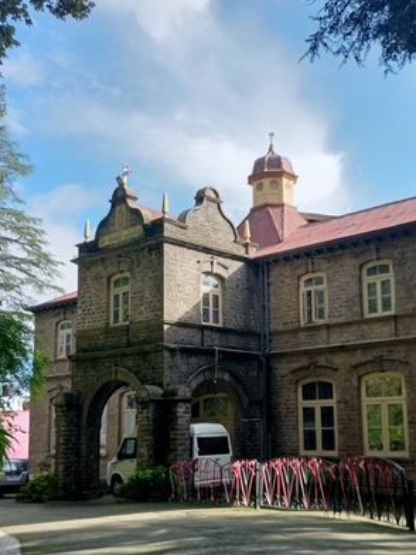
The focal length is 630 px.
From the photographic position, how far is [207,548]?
8107 mm

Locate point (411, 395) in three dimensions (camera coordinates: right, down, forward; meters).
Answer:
(5.62, 3.27, 17.11)

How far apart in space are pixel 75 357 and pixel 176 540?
42.3ft

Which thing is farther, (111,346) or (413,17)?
(111,346)

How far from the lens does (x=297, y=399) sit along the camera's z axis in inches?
782

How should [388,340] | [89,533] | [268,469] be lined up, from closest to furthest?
[89,533] < [268,469] < [388,340]

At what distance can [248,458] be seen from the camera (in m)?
19.7

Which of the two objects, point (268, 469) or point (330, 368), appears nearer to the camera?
point (268, 469)

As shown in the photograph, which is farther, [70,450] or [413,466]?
[70,450]

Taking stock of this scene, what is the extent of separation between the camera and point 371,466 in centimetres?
1236

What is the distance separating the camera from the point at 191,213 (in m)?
20.3

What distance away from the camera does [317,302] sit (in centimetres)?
2004

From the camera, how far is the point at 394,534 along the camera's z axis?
960cm

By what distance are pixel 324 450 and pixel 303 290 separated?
16.7 feet

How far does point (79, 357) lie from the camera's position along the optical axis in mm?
21154

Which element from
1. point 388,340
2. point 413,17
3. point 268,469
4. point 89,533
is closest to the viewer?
point 413,17

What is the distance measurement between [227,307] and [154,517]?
890 cm

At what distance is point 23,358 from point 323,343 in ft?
42.2

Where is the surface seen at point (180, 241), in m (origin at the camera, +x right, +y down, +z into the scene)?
(-0.83, -1.09, 19.54)

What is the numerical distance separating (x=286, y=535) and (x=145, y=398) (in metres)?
9.05

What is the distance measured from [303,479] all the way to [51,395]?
16.4 metres

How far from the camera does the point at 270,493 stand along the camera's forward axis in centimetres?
1478

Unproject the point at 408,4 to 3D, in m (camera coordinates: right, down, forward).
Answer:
(2.33, -3.16, 7.37)
